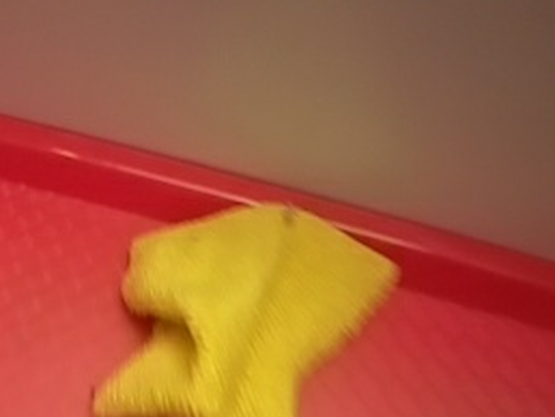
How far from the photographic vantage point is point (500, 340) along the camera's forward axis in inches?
10.99

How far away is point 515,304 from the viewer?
0.283 meters

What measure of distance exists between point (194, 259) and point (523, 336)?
127 millimetres

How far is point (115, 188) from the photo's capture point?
0.268 meters

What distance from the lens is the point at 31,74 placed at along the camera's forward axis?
10.24 inches

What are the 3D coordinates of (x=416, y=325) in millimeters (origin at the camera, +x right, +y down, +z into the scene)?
(50, 43, 273)

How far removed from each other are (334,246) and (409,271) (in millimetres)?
32

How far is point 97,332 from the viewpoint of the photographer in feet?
0.798

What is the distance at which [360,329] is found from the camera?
267mm

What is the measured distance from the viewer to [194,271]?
0.240m

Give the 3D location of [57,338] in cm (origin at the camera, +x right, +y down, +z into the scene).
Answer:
(-7.5, 4.5, 23.8)

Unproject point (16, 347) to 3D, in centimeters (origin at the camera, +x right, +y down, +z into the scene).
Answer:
(-8.9, 4.7, 23.3)

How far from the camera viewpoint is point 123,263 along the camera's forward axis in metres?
0.259

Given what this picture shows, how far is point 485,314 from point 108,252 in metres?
0.141

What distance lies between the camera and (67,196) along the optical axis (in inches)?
10.51
